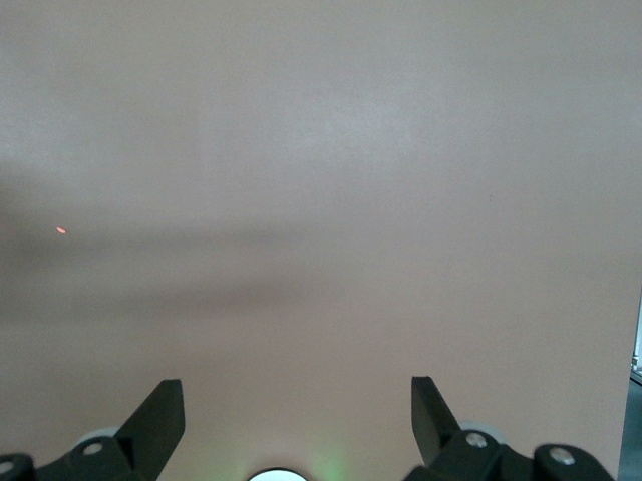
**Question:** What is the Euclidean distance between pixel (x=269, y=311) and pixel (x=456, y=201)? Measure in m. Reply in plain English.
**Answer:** ~0.365 m

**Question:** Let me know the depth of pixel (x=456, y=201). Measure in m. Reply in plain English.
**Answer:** It's 0.645 m away.

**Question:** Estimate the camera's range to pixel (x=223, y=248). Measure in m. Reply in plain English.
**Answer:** It's 0.638 m away.

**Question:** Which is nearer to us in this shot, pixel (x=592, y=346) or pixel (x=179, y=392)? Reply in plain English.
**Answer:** Pixel (x=179, y=392) sits closer.

